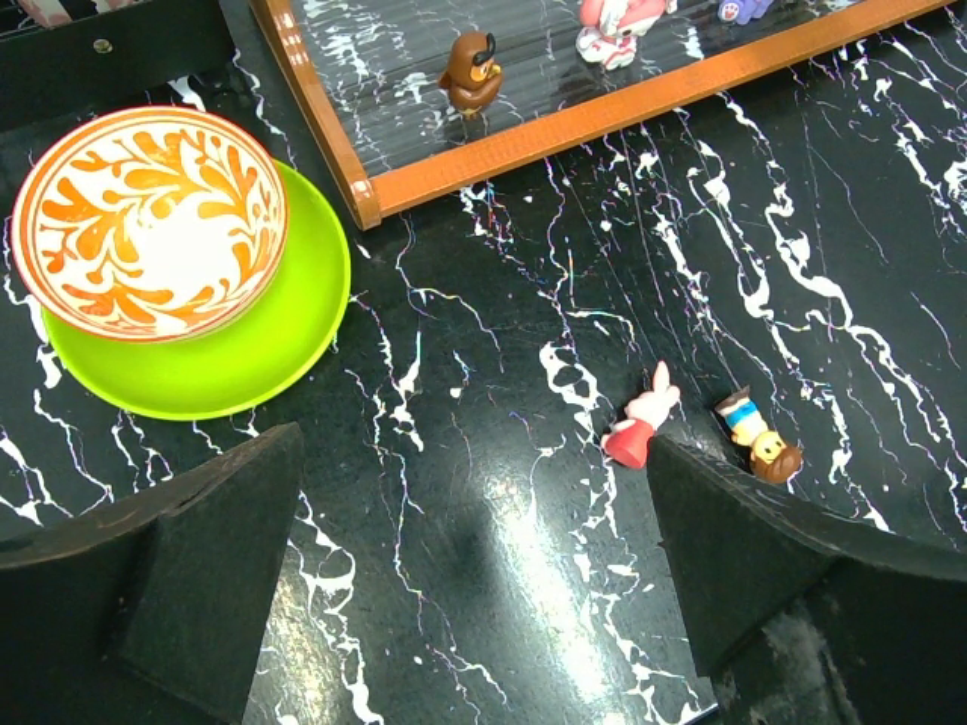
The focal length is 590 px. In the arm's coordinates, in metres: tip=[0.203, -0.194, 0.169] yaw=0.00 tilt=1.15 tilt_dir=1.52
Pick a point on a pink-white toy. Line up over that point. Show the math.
Pink-white toy: pixel (615, 23)
Spot straight below the gripper: (444, 492)
Error right in the image ≈ 0.080 m
Error up in the image ≈ 0.244 m
Image right, in the arm's axes = (cos(yaw), sin(yaw)) = (cos(0.00), sin(0.00)) = (1.000, 0.000)
Image up, in the arm's axes = (-sin(yaw), cos(yaw)) = (0.000, 1.000)
Move = error right * image right + error up * image up = 0.080 * (1.000, 0.000) + 0.244 * (0.000, 1.000) = (0.080, 0.244) m
New position = tip + move = (0.203, -0.194) + (0.080, 0.244) = (0.283, 0.050) m
Length of the move = sqrt(0.080^2 + 0.244^2) = 0.257 m
Already lined up (within 0.02 m)? 0.257 >= 0.02, so no
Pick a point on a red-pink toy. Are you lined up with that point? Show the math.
Red-pink toy: pixel (626, 444)
Spot straight below the gripper: (444, 492)
Error right in the image ≈ 0.090 m
Error up in the image ≈ 0.024 m
Image right, in the arm's axes = (cos(yaw), sin(yaw)) = (cos(0.00), sin(0.00)) = (1.000, 0.000)
Image up, in the arm's axes = (-sin(yaw), cos(yaw)) = (0.000, 1.000)
Move = error right * image right + error up * image up = 0.090 * (1.000, 0.000) + 0.024 * (0.000, 1.000) = (0.090, 0.024) m
New position = tip + move = (0.203, -0.194) + (0.090, 0.024) = (0.293, -0.170) m
Length of the move = sqrt(0.090^2 + 0.024^2) = 0.093 m
Lined up (within 0.02 m)? 0.093 >= 0.02, so no
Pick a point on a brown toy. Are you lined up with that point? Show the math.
Brown toy: pixel (472, 79)
Spot straight below the gripper: (444, 492)
Error right in the image ≈ 0.004 m
Error up in the image ≈ 0.206 m
Image right, in the arm's axes = (cos(yaw), sin(yaw)) = (cos(0.00), sin(0.00)) = (1.000, 0.000)
Image up, in the arm's axes = (-sin(yaw), cos(yaw)) = (0.000, 1.000)
Move = error right * image right + error up * image up = 0.004 * (1.000, 0.000) + 0.206 * (0.000, 1.000) = (0.004, 0.206) m
New position = tip + move = (0.203, -0.194) + (0.004, 0.206) = (0.207, 0.012) m
Length of the move = sqrt(0.004^2 + 0.206^2) = 0.206 m
Lined up (within 0.02 m)? 0.206 >= 0.02, so no
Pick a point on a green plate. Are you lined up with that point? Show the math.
Green plate: pixel (227, 370)
Spot straight below the gripper: (444, 492)
Error right in the image ≈ -0.114 m
Error up in the image ≈ 0.058 m
Image right, in the arm's axes = (cos(yaw), sin(yaw)) = (cos(0.00), sin(0.00)) = (1.000, 0.000)
Image up, in the arm's axes = (-sin(yaw), cos(yaw)) = (0.000, 1.000)
Move = error right * image right + error up * image up = -0.114 * (1.000, 0.000) + 0.058 * (0.000, 1.000) = (-0.114, 0.058) m
New position = tip + move = (0.203, -0.194) + (-0.114, 0.058) = (0.089, -0.136) m
Length of the move = sqrt((-0.114)^2 + 0.058^2) = 0.128 m
Lined up (within 0.02 m)? 0.128 >= 0.02, so no
